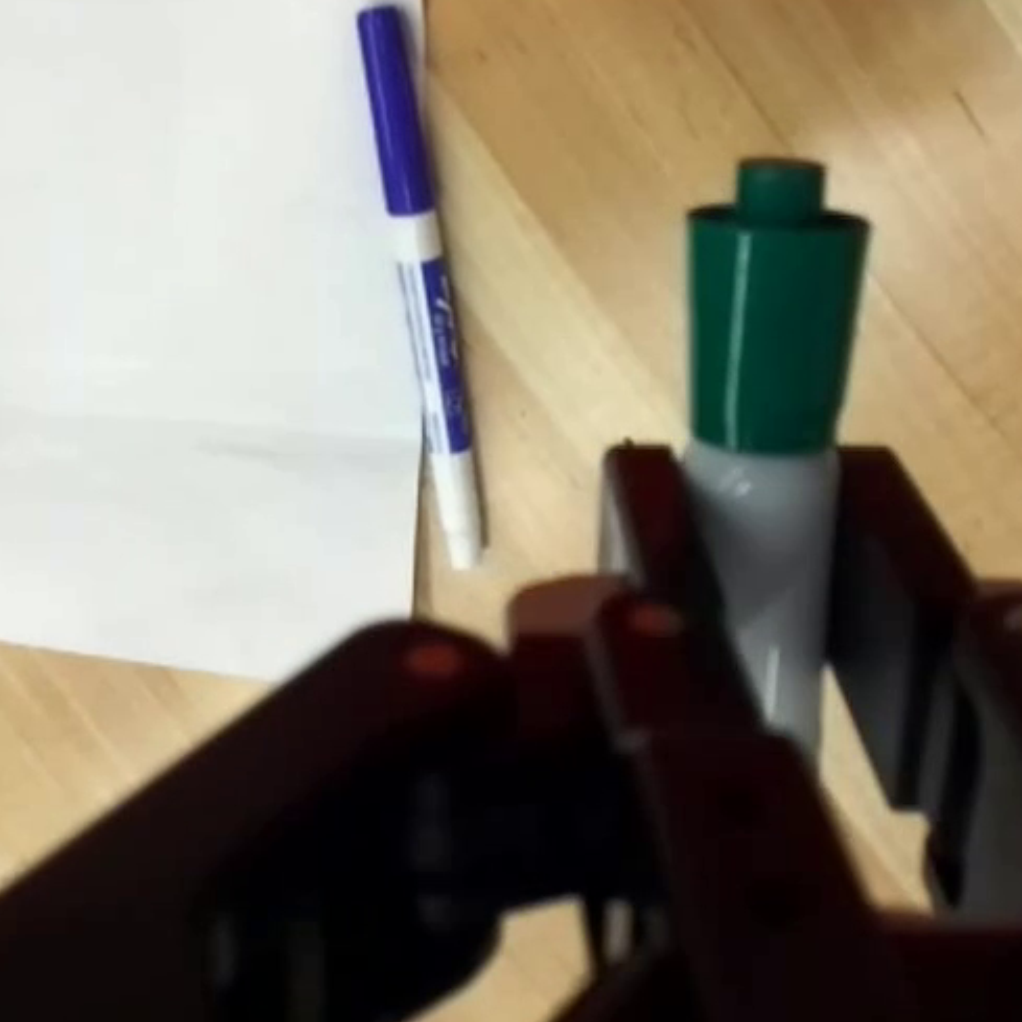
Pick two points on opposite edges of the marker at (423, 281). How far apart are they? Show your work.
Real span ≈ 13.5 cm
Opposite edges: (379, 6), (470, 568)
Span in pixels = √((470 − 379)² + (568 − 6)²) = 569 px
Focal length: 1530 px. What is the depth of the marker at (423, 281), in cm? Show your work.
Distance from the camera = focal length × real span / span in pixels = 1530 × 13.5 / 569 = 36.3 cm
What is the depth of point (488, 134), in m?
0.353
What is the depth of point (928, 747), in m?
0.136
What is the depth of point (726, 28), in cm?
33.6
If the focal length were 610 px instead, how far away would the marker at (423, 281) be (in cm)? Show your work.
Distance from the camera = focal length × real span / span in pixels = 610 × 13.5 / 569 = 14.5 cm
